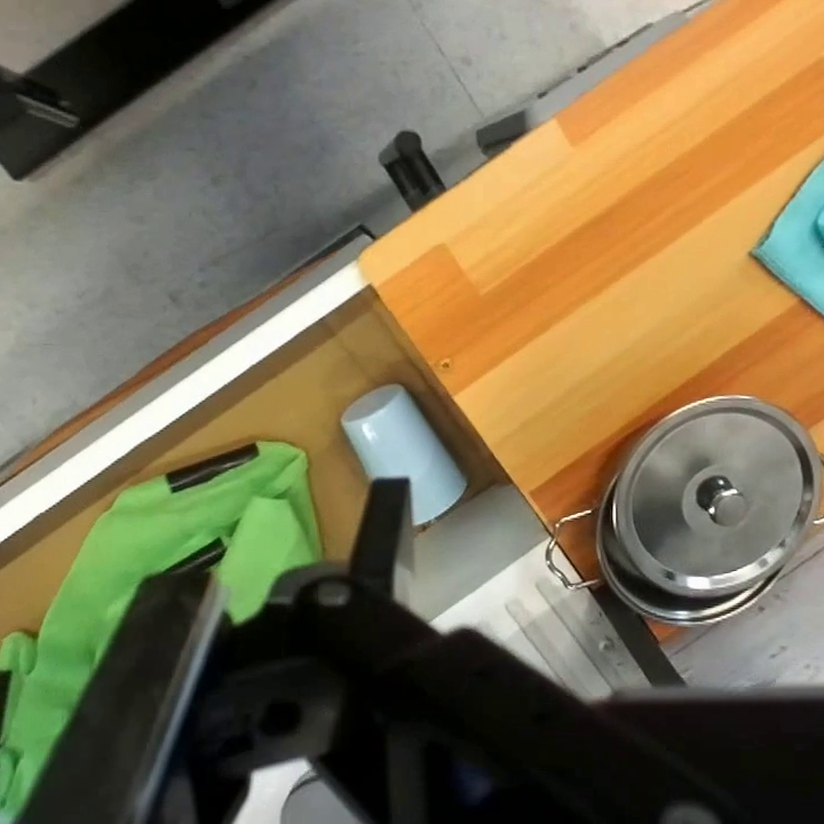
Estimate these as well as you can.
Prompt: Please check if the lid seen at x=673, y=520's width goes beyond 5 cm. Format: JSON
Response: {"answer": true}

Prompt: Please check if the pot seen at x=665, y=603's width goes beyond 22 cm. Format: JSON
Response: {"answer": false}

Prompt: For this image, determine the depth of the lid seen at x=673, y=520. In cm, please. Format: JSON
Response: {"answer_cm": 38.0}

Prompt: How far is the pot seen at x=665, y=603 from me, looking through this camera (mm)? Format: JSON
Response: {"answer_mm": 392}

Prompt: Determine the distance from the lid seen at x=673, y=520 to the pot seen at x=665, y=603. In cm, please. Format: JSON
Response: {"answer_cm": 4.3}

